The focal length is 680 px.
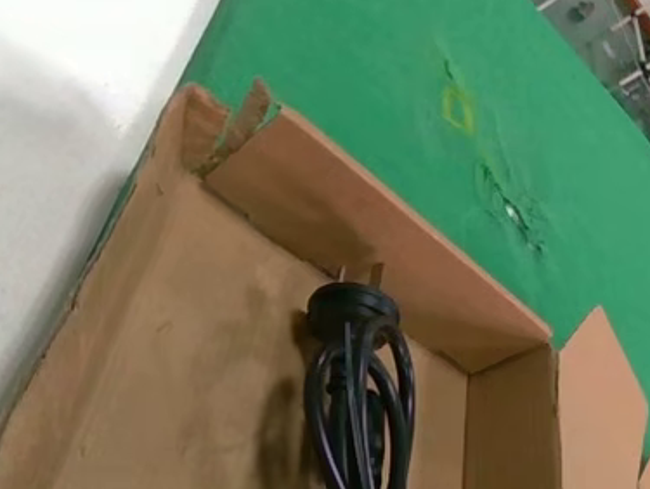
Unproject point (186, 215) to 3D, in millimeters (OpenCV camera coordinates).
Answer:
(-52, -11, 267)

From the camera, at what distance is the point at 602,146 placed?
0.661 metres

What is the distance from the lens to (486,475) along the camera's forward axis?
1.001 ft

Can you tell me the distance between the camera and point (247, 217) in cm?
28.8

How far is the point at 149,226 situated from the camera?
0.771 feet

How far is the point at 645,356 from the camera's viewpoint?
1.701ft

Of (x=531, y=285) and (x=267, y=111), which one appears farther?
(x=531, y=285)

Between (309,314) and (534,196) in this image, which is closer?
(309,314)

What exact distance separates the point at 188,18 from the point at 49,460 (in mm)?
221

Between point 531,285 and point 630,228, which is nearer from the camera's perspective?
point 531,285

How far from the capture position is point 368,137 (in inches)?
15.01

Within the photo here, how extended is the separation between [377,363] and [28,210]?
0.131 meters

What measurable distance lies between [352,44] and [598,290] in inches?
10.64

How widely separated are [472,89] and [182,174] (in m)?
0.304

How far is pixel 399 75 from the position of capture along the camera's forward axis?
0.437m

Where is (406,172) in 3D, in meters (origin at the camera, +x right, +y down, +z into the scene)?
(0.048, -0.041, 0.393)

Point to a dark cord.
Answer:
[357, 422]

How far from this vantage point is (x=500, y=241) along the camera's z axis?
43.6cm
